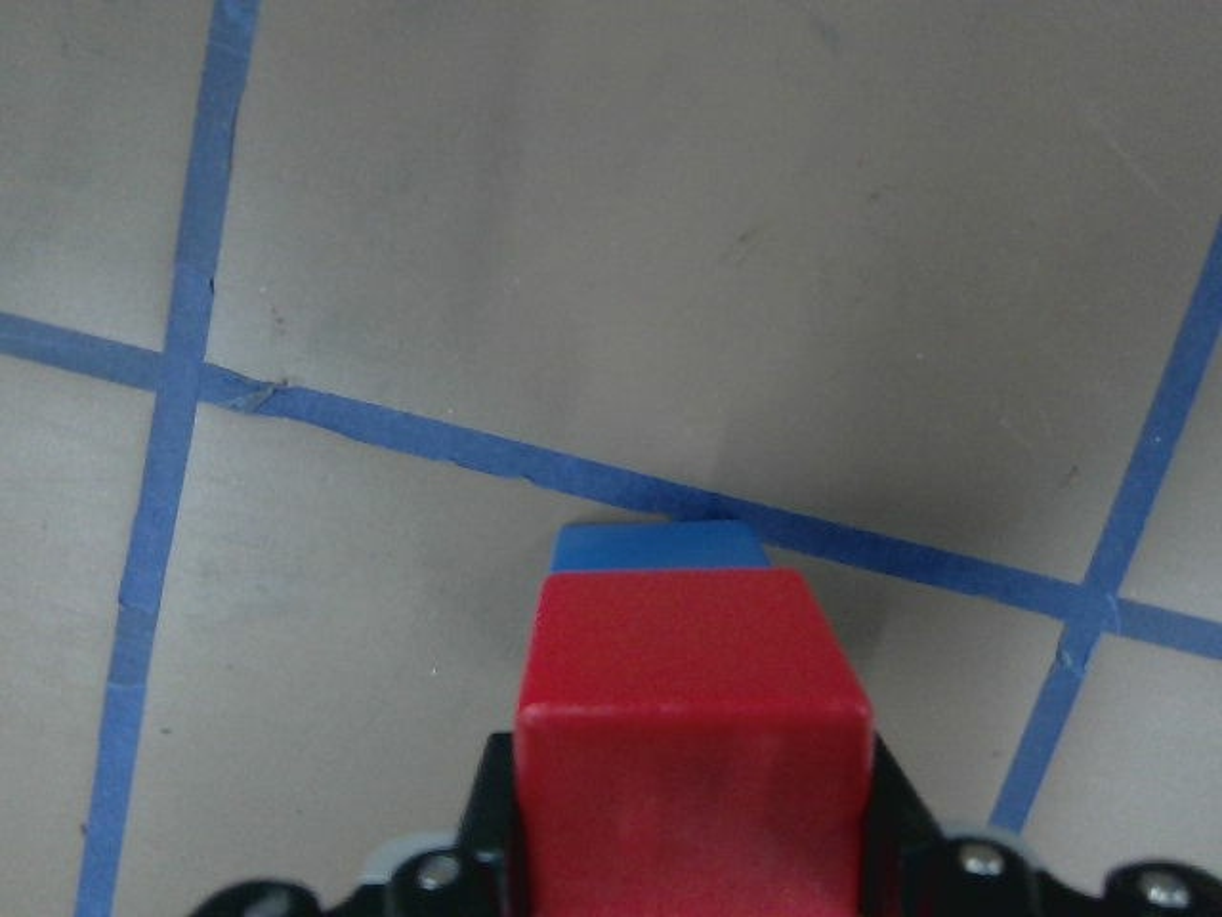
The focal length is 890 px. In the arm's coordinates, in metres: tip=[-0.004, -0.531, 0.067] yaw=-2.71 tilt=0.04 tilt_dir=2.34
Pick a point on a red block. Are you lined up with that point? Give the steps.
Red block: at (694, 736)
Going straight down, the gripper lands at: (680, 778)
Gap right in the picture ≈ 0.000 m
Gap up in the picture ≈ 0.022 m
Picture right, in the arm's axes = (cos(yaw), sin(yaw)) = (cos(-2.71), sin(-2.71)) = (-0.908, -0.418)
Picture up, in the arm's axes = (-sin(yaw), cos(yaw)) = (0.418, -0.908)
Move = gap right × picture right + gap up × picture up = 0.000 × (-0.908, -0.418) + 0.022 × (0.418, -0.908) = (0.009, -0.020) m
Target = tip + move = (-0.004, -0.531) + (0.009, -0.020) = (0.005, -0.551) m
Length of the move = √(0.009² + (-0.020)²) = 0.022 m
Lined up (within 0.02 m)? 0.022 ≥ 0.02, so no
